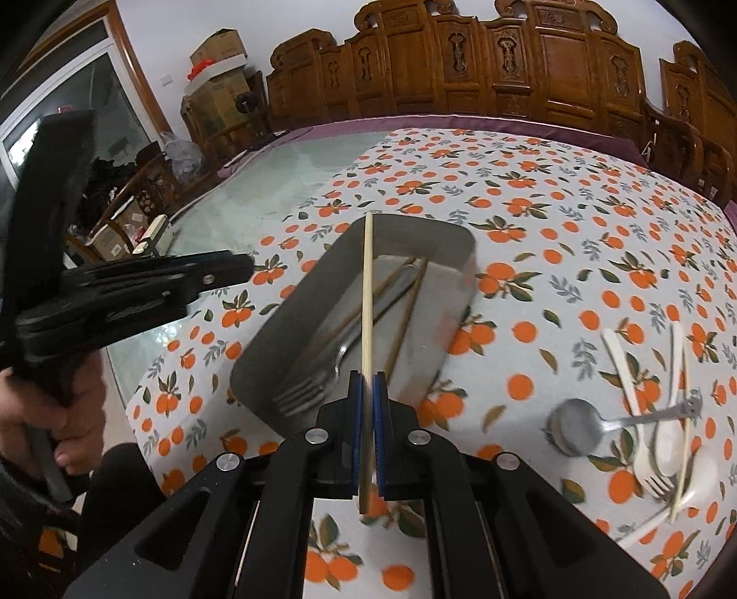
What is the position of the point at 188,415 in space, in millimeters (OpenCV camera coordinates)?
(-186, 109, 239)

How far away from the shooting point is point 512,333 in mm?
208

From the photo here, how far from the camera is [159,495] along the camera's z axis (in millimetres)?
184

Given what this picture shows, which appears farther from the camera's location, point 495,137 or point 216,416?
point 495,137

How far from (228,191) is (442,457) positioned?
0.802m

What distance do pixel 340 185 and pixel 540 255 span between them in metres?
0.344

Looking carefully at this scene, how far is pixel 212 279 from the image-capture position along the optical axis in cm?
14.2

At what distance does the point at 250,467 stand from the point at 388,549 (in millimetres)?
135

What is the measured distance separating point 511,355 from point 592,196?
300mm

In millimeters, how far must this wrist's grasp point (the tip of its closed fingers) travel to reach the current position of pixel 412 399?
60

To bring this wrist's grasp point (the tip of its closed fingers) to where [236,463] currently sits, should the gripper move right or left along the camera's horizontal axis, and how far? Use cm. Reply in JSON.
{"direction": "left", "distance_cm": 3.7}

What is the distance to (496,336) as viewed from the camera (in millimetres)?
211

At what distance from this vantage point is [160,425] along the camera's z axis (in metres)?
0.238

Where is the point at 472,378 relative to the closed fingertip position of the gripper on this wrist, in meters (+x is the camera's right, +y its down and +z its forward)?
(0.077, 0.013, 0.067)

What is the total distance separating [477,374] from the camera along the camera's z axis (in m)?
0.197

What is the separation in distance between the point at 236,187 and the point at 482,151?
2.017ft

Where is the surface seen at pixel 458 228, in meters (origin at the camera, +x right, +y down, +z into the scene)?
(0.077, -0.069, 0.223)

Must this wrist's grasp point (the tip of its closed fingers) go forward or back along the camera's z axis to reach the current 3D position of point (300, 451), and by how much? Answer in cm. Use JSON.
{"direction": "back", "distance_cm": 5.8}

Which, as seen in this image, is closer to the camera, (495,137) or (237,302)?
(237,302)

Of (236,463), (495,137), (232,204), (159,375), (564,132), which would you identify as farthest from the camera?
(564,132)

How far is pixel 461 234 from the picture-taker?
224mm

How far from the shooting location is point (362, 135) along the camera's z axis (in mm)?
644

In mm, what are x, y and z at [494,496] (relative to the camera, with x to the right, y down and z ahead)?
(34, 49, 58)

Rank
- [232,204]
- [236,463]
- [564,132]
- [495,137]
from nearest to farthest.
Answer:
[236,463], [495,137], [232,204], [564,132]

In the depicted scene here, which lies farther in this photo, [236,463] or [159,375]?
[159,375]

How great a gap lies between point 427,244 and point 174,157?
192.5cm

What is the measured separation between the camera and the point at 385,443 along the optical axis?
0.080m
